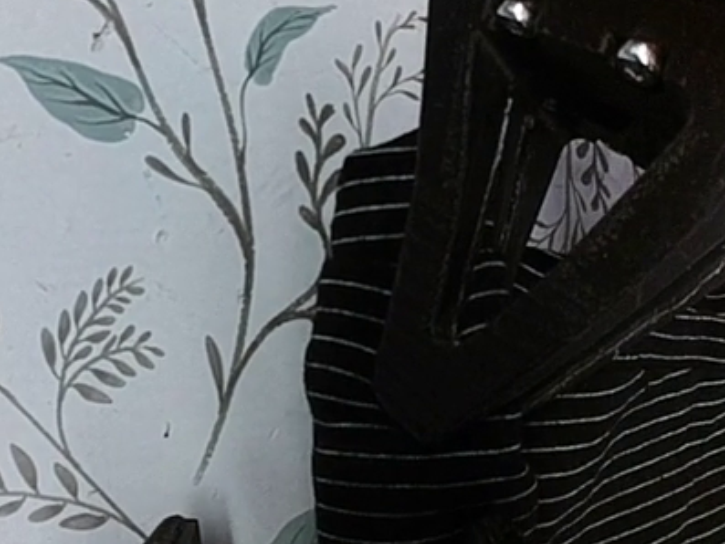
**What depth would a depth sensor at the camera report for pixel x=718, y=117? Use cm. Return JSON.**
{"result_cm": 6.3}

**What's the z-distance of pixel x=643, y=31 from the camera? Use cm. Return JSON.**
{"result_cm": 6.9}

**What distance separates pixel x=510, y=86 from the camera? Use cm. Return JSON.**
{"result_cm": 9.6}

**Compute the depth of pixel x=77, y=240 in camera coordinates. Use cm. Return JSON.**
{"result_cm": 10.7}

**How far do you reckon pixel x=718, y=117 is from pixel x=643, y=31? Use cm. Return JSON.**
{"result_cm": 1.5}

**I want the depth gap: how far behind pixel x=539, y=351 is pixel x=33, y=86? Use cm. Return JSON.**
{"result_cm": 2.6}

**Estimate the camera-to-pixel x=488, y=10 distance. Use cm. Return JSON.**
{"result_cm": 8.5}

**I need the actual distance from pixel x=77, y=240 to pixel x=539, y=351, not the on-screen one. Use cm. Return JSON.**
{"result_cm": 8.2}

